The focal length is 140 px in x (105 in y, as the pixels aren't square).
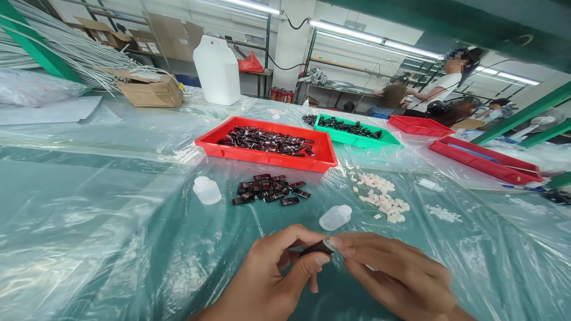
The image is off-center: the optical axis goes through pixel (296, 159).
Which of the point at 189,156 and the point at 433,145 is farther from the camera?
the point at 433,145

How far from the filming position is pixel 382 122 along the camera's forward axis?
3.290 ft

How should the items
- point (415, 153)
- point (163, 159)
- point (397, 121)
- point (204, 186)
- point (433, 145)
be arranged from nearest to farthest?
point (204, 186), point (163, 159), point (415, 153), point (433, 145), point (397, 121)

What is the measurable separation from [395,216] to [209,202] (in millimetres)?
398

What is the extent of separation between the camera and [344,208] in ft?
0.754

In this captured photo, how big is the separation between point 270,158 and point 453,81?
1842mm

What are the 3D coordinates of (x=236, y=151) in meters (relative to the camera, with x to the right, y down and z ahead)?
(-0.160, -0.028, 0.371)

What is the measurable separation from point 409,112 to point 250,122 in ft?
6.476

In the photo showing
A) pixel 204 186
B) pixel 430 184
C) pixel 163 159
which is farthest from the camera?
pixel 430 184

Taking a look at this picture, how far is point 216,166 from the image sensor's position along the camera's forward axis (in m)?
0.353

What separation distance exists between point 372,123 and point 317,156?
0.720 m

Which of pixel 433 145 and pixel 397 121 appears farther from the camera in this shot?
pixel 397 121

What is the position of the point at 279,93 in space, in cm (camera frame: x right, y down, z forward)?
(-33.8, -170.9, 272.5)

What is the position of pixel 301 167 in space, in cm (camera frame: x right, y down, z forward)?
(1.5, 2.9, 38.4)

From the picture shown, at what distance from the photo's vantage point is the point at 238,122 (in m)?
0.503

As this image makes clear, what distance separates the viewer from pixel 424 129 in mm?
873

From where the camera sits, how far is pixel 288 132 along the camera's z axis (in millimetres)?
549

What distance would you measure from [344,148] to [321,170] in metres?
0.220

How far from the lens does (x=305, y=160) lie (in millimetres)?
371

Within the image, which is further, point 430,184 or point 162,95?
point 162,95

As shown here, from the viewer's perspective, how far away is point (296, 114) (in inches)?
31.68

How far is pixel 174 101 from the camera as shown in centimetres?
54.9

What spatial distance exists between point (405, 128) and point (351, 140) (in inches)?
24.03
